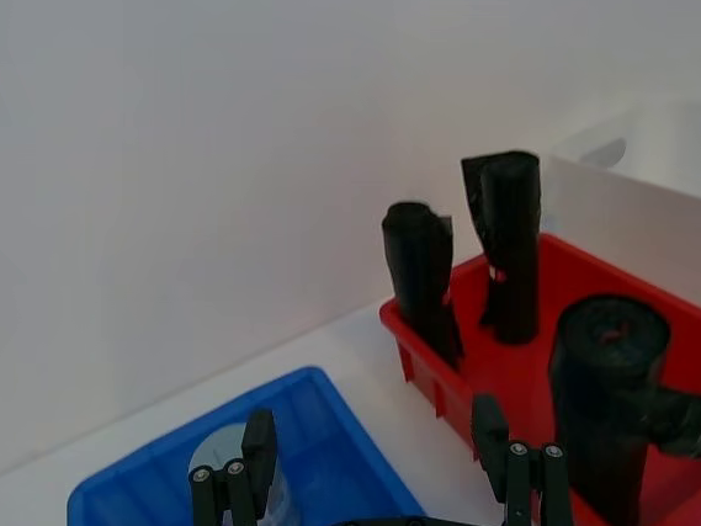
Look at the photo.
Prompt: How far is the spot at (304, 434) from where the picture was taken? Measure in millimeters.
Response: about 373 millimeters

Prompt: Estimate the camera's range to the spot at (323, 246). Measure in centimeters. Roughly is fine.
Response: about 46 centimeters

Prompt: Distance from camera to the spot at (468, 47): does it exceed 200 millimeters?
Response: yes

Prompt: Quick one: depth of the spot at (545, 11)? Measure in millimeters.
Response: about 457 millimeters

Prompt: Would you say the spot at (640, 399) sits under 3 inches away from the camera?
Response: no

